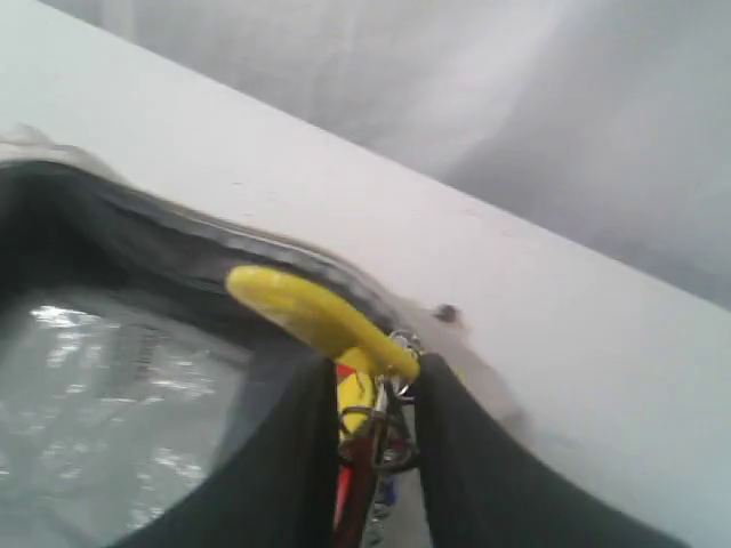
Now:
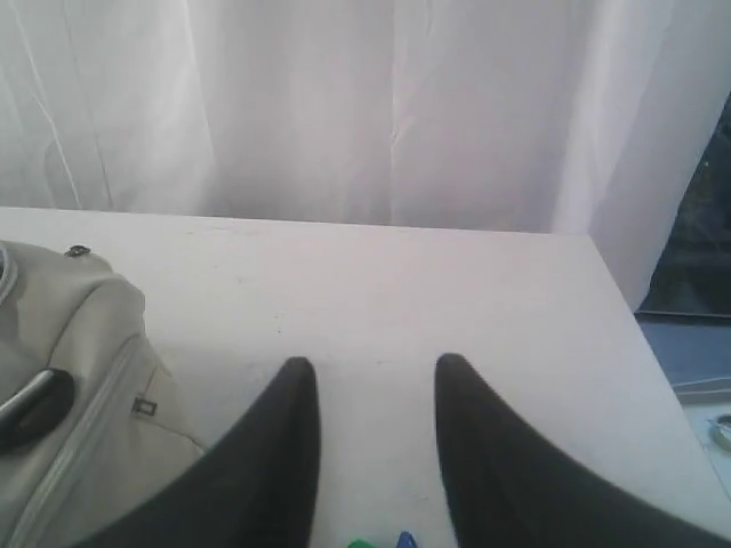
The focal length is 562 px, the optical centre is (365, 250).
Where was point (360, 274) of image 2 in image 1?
[618, 335]
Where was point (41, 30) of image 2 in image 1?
out of view
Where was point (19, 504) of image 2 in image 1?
out of view
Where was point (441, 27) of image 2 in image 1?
out of view
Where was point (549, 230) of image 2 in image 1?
out of view
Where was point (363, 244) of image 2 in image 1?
[624, 295]
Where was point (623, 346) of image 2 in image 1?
out of view
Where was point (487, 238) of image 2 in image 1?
out of view
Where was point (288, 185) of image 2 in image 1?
[556, 185]
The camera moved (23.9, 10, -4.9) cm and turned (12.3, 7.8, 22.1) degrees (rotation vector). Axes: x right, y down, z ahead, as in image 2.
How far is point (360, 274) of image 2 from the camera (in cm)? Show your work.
In image 1: (618, 335)
Lens distortion: small
Without the rotation = (618, 335) rotated by (-12.3, -7.8, -22.1) degrees = (575, 365)
Shift in x = 575 - 360 = 215 px
Pixels from centre = 575 - 365 = 210 px
Depth = (focal length · move right - pixels from centre · move ahead) / shift = (562 · 23.9 - 210 · (-4.9)) / 215 = (13431.8 - (-1029)) / 215 = 14460.8 / 215 = 67.3 cm
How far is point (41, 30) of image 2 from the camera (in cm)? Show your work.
In image 1: out of view, so can't triangulate
Depth ≈ 68.5 cm
